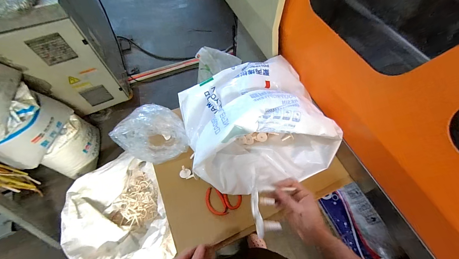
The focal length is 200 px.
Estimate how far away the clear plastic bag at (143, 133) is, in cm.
61.8
